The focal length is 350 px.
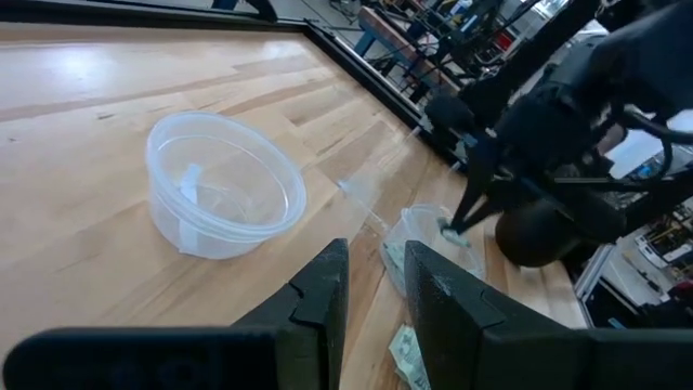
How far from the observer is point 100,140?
24.6 cm

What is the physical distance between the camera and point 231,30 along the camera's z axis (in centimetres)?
51.0

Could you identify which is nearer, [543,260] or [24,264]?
[24,264]

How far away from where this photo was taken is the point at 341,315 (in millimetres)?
86

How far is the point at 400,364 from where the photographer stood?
264mm

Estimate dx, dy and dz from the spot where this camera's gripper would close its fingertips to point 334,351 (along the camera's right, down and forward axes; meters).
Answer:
(-0.013, 0.014, -0.034)

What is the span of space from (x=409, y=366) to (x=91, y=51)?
0.374m

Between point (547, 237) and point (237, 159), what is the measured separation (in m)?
0.454

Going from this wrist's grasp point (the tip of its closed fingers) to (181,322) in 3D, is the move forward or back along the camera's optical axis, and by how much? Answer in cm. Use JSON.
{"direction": "forward", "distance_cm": 8.8}

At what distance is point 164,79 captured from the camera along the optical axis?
33.7cm

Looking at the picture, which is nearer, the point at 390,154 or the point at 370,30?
the point at 390,154

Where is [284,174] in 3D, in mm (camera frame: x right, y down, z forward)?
(-50, -18, 270)

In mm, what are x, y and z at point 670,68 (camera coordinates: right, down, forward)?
(196, -79, 212)

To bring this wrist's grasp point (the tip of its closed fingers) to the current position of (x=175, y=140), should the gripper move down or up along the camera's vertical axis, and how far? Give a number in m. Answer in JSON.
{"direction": "up", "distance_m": 0.057}

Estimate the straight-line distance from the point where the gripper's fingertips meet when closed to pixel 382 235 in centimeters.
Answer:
27.9

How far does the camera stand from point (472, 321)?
6.3 cm

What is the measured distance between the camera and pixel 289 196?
26.0 cm

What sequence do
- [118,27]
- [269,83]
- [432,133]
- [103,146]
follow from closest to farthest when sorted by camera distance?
[103,146] → [118,27] → [269,83] → [432,133]

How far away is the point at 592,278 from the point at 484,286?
0.738m

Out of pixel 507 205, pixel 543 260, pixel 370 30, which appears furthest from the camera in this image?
pixel 370 30

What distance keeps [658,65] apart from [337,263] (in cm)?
25.1

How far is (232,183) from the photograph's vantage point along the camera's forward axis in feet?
0.944

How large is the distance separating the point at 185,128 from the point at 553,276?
661 millimetres

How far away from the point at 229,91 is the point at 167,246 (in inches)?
9.04

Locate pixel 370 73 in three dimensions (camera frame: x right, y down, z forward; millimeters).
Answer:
(46, -270, 756)

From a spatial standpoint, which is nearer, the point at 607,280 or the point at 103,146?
the point at 103,146

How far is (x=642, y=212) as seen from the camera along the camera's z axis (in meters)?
0.633
